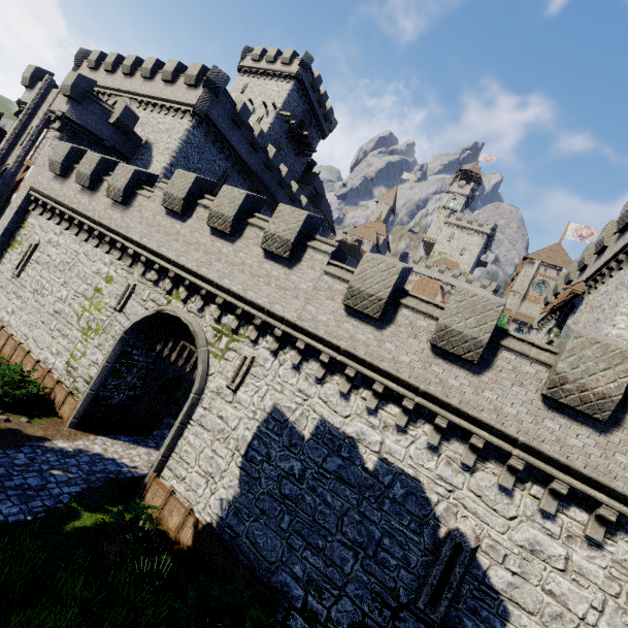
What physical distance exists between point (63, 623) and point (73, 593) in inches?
36.9

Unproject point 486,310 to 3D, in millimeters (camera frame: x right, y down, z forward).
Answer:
(4728, -80, 8964)

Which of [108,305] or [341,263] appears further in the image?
[108,305]

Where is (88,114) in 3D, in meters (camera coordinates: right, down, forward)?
(-17.36, -15.31, 25.80)

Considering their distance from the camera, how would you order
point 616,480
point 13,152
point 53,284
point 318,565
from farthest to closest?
point 13,152
point 53,284
point 318,565
point 616,480

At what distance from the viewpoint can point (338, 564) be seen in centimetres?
954

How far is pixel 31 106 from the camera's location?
2743 centimetres

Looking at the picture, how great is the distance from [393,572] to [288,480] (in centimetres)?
387

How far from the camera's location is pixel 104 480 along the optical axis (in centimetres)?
1240

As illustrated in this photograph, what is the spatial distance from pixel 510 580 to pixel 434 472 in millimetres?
2847

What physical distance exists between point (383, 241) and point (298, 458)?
59.9 meters

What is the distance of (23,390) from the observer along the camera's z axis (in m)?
13.8

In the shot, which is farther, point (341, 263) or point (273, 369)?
point (341, 263)

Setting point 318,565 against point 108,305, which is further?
point 108,305

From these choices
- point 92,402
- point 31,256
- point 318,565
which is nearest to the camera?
point 318,565

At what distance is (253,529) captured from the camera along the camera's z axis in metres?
10.7

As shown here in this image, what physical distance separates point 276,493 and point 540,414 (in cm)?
809

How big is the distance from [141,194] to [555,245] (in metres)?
54.5

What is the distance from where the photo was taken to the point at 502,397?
28.7 ft

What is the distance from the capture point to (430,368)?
9572 millimetres

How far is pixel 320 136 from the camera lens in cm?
4944

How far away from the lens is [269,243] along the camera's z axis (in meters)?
12.3

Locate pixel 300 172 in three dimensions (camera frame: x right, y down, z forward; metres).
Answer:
(-1.95, -20.99, 49.25)
